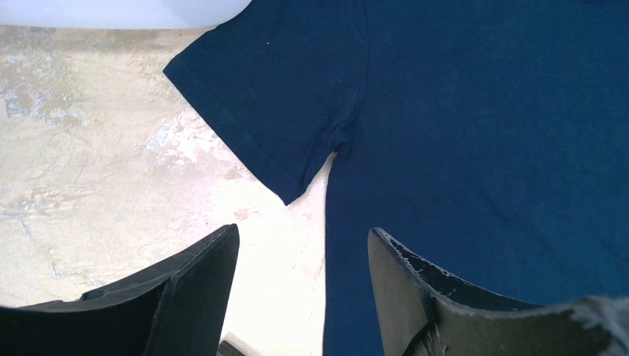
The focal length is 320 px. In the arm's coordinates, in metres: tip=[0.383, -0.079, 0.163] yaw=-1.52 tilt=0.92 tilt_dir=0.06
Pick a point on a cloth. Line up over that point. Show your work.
Cloth: at (461, 96)
Spot straight below the gripper: (312, 218)
Gap right in the image ≈ 0.138 m
Gap up in the image ≈ 0.113 m
Image right, in the arm's axes = (cos(yaw), sin(yaw)) = (cos(-1.52), sin(-1.52)) = (0.051, -0.999)
Image up, in the arm's axes = (-sin(yaw), cos(yaw)) = (0.999, 0.051)
Move = gap right × image right + gap up × image up = 0.138 × (0.051, -0.999) + 0.113 × (0.999, 0.051) = (0.120, -0.132) m
New position = tip + move = (0.383, -0.079) + (0.120, -0.132) = (0.503, -0.211) m
Length of the move = √(0.120² + (-0.132)²) = 0.178 m
Lined up before the move (within 0.02 m)? 0.178 ≥ 0.02, so no
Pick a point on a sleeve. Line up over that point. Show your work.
Sleeve: at (269, 74)
Spot straight below the gripper: (312, 218)
Gap right in the image ≈ -0.040 m
Gap up in the image ≈ 0.133 m
Image right, in the arm's axes = (cos(yaw), sin(yaw)) = (cos(-1.52), sin(-1.52)) = (0.051, -0.999)
Image up, in the arm's axes = (-sin(yaw), cos(yaw)) = (0.999, 0.051)
Move = gap right × image right + gap up × image up = -0.040 × (0.051, -0.999) + 0.133 × (0.999, 0.051) = (0.131, 0.047) m
New position = tip + move = (0.383, -0.079) + (0.131, 0.047) = (0.514, -0.032) m
Length of the move = √(0.131² + 0.047²) = 0.139 m
Lined up before the move (within 0.02 m)? 0.139 ≥ 0.02, so no
